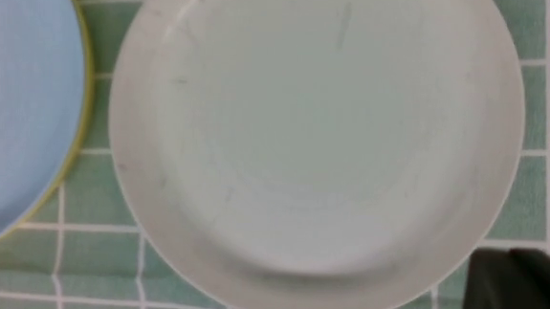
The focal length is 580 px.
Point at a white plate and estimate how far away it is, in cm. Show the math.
Pixel: (316, 109)
Edges: (110, 115), (524, 115)
Span in the image = 524 - 110 = 414 px
Physical span ~ 20.0 cm
Distance = focal length * physical span / span in the image = 580 * 20.0 / 414 = 28.0 cm
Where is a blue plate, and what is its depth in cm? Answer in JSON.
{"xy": [19, 77], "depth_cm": 32.6}
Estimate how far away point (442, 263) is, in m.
0.26
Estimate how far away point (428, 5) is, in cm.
27.7
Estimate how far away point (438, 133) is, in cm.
27.6
